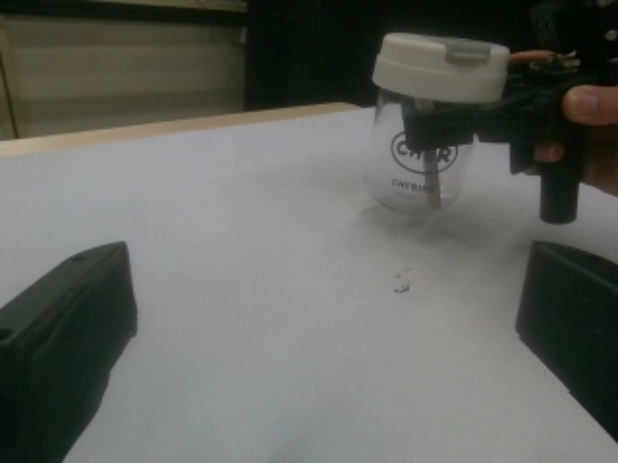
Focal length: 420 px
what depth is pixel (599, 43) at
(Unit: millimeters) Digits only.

245

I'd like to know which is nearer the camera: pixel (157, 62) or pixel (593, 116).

pixel (593, 116)

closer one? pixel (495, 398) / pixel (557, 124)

pixel (495, 398)

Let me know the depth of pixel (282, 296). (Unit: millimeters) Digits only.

241

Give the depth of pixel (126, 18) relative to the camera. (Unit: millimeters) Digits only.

1350

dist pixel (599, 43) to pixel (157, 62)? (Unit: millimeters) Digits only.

1562

